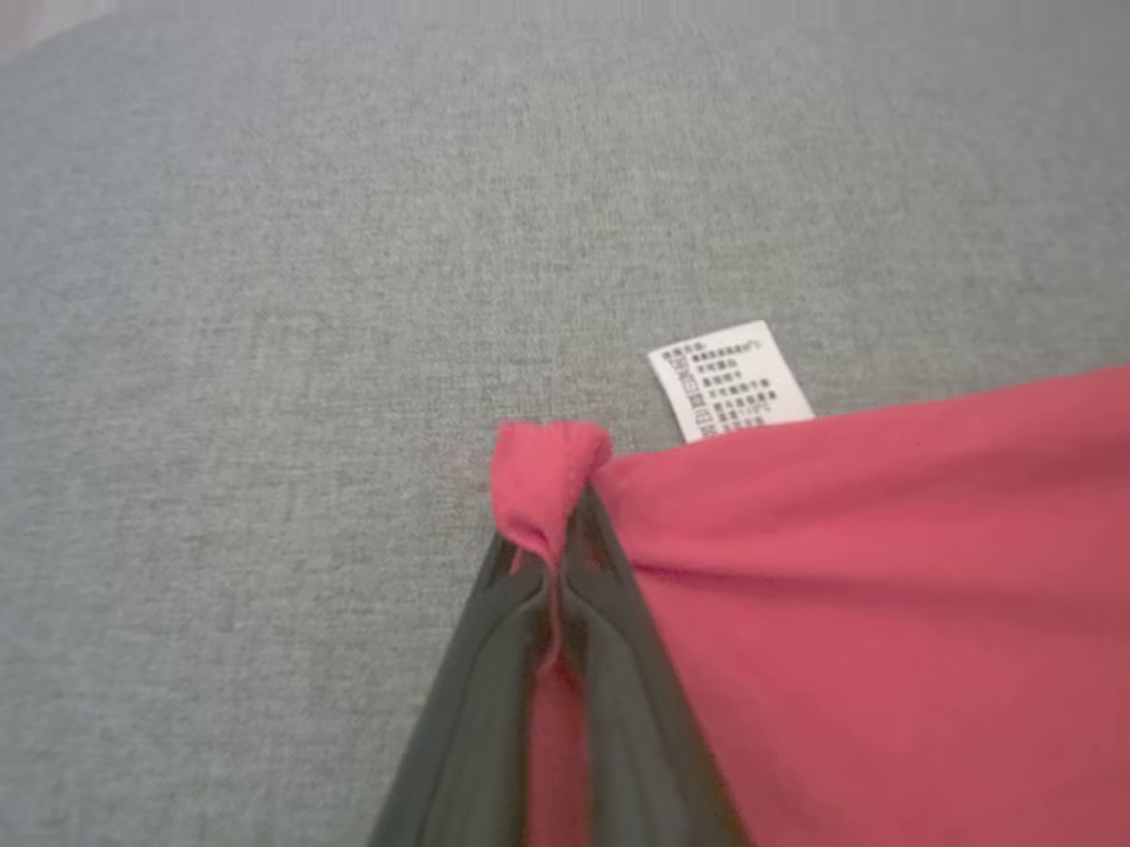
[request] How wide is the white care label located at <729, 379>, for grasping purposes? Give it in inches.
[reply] about 1.0 in
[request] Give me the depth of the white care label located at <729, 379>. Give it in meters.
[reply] about 0.113 m
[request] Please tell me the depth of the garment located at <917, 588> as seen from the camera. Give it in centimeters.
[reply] about 9.6 cm
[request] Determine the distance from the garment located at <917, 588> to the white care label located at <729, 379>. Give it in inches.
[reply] about 1.9 in
